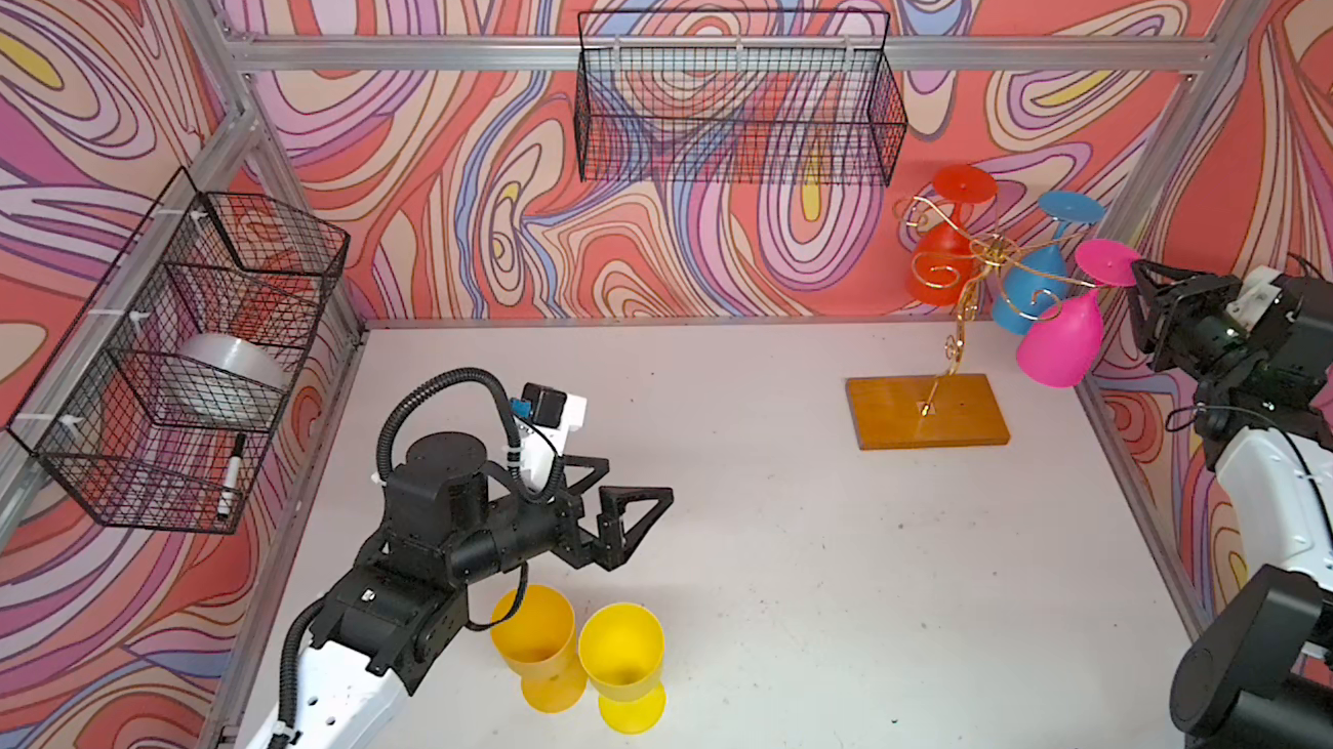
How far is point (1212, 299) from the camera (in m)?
0.720
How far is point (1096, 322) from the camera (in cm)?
87.9
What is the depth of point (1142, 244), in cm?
110.7
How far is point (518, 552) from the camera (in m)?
0.600
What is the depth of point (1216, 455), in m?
0.627
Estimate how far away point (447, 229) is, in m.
1.139
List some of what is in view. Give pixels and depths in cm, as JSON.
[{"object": "blue wine glass", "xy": [1028, 279], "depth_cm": 95.5}, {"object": "orange wooden rack base", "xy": [933, 410], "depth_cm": 110.6}, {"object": "red wine glass", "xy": [944, 257], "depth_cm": 96.5}]
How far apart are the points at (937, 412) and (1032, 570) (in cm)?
25.6
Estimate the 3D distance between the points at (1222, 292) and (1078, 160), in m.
0.437
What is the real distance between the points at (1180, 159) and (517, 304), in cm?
99.3
